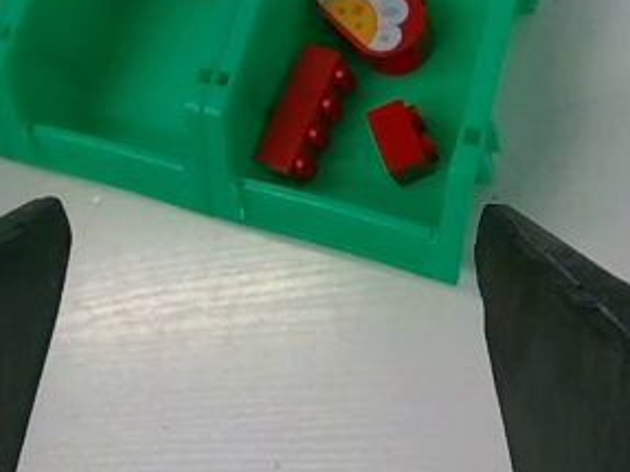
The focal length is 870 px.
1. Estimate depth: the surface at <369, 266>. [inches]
16.7
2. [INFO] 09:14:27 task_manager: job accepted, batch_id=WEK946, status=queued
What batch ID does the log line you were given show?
The batch ID is WEK946.
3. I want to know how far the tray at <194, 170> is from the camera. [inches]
15.7
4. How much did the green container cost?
I can't tell from a photo.
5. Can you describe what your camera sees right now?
I'm looking down at a pale surface with two green bins side by side near the top of the view. The left bin looks empty in the part I can see, while the right one holds a few red toy bricks, one of them with a yellow and pale blue picture on it. Two dark gripper fingers show at the left and right edges.
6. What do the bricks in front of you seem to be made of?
Hard, shiny plastic.
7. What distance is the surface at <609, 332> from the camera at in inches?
3.6
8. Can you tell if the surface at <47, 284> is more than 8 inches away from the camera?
no
